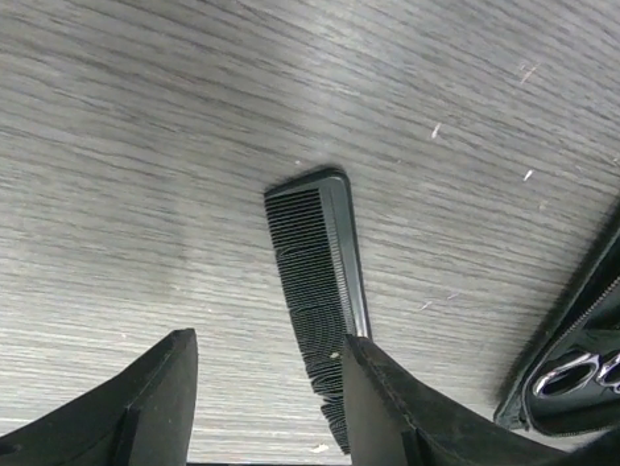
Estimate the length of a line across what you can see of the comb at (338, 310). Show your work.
Actual span ~ 2.3 cm
Edges: (290, 317), (366, 306)
Apparent span = sqrt((366 - 290)**2 + (317 - 306)**2) = 77 px
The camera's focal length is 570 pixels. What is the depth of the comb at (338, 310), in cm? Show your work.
Depth = focal length * actual span / apparent span = 570 * 2.3 / 77 = 17.0 cm
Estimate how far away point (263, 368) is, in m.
0.197
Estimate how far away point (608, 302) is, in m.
0.191
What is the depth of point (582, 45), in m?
0.122
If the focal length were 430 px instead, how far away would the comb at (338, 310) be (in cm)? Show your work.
Depth = focal length * actual span / apparent span = 430 * 2.3 / 77 = 12.8 cm
